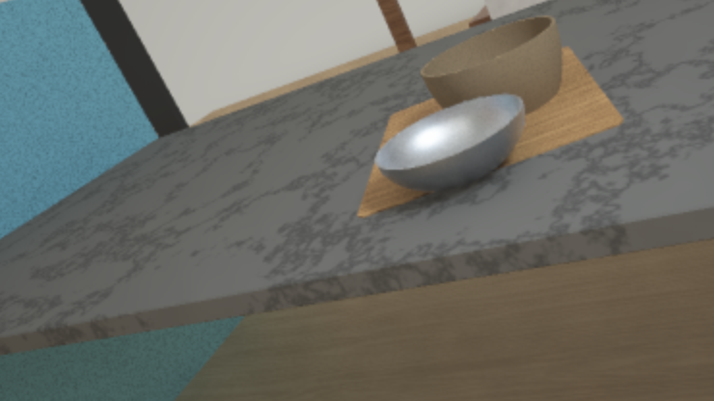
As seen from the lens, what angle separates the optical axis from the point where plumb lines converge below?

71 degrees

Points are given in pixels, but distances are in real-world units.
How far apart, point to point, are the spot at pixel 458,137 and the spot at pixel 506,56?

0.10 m

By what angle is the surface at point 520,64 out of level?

84 degrees

